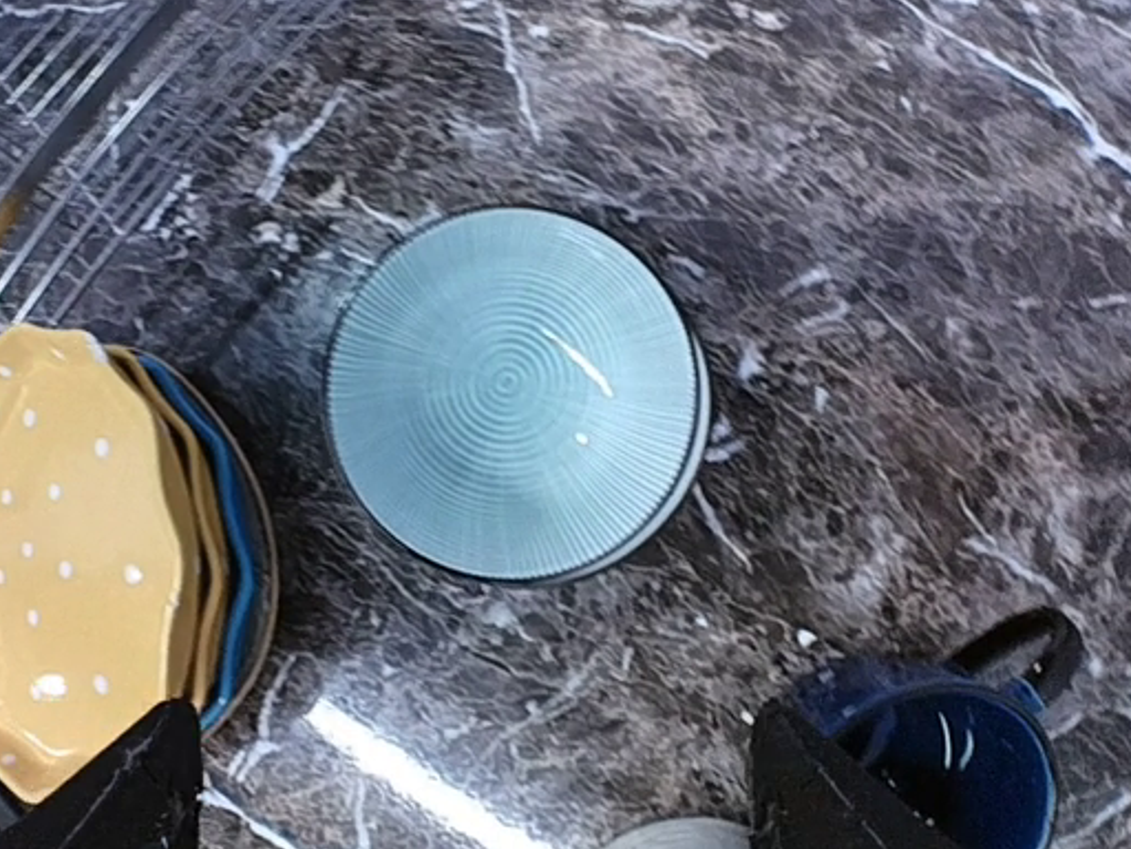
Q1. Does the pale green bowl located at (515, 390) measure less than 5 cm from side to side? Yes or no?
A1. no

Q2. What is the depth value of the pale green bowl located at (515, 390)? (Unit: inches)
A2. The pale green bowl located at (515, 390) sits about 9.7 in away.

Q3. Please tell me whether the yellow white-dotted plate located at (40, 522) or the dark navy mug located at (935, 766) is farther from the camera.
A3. the yellow white-dotted plate

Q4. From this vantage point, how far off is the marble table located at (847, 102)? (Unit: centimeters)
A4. Its depth is about 29.1 cm.

